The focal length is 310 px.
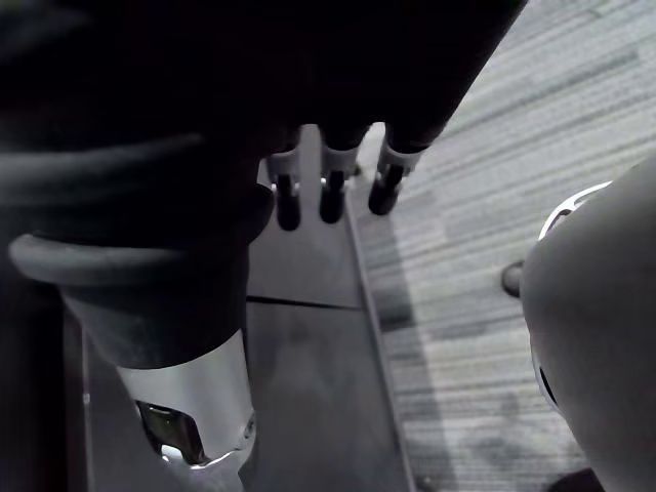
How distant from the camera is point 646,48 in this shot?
45.3cm

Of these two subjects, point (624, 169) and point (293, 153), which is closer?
point (293, 153)

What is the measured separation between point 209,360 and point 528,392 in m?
0.57

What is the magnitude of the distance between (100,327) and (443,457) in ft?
2.05

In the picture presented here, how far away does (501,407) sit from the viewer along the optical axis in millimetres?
493

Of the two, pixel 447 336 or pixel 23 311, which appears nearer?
pixel 23 311

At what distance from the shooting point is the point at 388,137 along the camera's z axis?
0.11 m

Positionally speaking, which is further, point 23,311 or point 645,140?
point 645,140

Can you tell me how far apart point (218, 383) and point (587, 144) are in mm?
637

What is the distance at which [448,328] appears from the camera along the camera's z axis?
0.55m

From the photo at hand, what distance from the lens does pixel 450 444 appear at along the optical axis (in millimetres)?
523

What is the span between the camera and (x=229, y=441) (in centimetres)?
7.8

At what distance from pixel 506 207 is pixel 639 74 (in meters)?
0.27

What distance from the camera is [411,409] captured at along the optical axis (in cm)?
56.3

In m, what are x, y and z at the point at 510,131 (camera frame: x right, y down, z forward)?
(0.334, -0.219, 0.539)

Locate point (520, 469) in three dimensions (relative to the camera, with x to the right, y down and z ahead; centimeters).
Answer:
(30.7, 32.5, 47.0)

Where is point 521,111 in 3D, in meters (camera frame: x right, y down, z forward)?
(0.350, -0.254, 0.536)

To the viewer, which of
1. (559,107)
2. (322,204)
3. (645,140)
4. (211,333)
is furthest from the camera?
(559,107)

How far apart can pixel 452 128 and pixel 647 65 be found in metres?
0.28

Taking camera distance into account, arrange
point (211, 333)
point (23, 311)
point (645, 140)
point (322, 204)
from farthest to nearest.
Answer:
point (645, 140)
point (322, 204)
point (23, 311)
point (211, 333)

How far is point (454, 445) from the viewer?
520 mm

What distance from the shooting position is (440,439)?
532 millimetres

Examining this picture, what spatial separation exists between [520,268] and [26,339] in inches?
22.77
